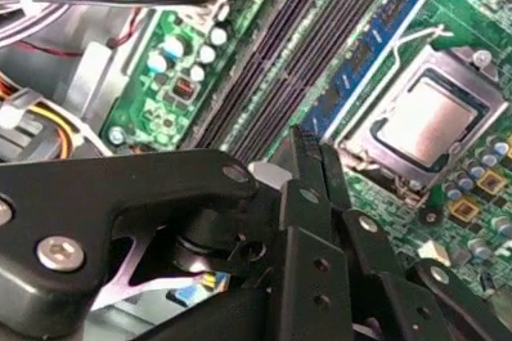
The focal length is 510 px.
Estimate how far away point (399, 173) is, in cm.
23.4
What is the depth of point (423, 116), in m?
0.217
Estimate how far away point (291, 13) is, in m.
0.198
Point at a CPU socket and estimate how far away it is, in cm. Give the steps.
Position in the image: (441, 103)
Edge pixels: (379, 165), (476, 69)
Size in pixels = sqrt((476 - 379)^2 + (165 - 69)^2) = 136 px
Real size ≈ 5.7 cm
Distance from the camera = focal length * real size / size in pixels = 510 * 5.7 / 136 = 21.4 cm
